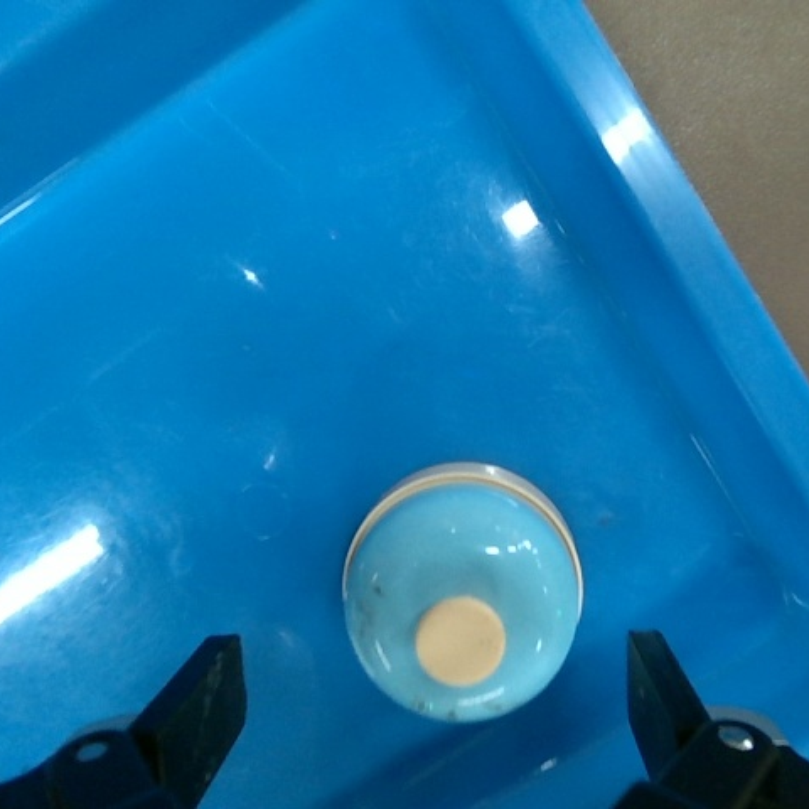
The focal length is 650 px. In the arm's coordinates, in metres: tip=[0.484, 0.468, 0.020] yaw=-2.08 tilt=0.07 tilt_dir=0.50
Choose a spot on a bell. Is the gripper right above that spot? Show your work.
Bell: at (462, 592)
Going straight down, the gripper lands at: (434, 644)
Offset right in the image: about 0.008 m
Offset up in the image: about 0.018 m
Image right, in the arm's axes = (cos(yaw), sin(yaw)) = (cos(-2.08), sin(-2.08)) = (-0.487, -0.873)
Image up, in the arm's axes = (-sin(yaw), cos(yaw)) = (0.873, -0.487)
Move = offset right * image right + offset up * image up = 0.008 * (-0.487, -0.873) + 0.018 * (0.873, -0.487) = (0.012, -0.016) m
New position = tip + move = (0.484, 0.468) + (0.012, -0.016) = (0.496, 0.452) m
Length of the move = sqrt(0.012^2 + (-0.016)^2) = 0.02000 m
Lined up (within 0.02 m)? 0.02000 >= 0.02, so no
